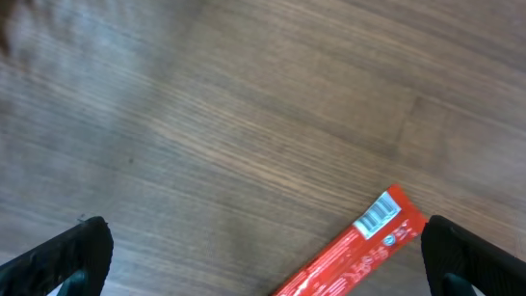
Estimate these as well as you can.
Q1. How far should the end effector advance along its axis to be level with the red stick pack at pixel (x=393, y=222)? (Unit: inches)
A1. Approx. 3.6 inches.

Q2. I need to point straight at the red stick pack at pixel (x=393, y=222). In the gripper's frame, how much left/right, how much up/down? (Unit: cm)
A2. 8.5 centimeters right; 8.2 centimeters down.

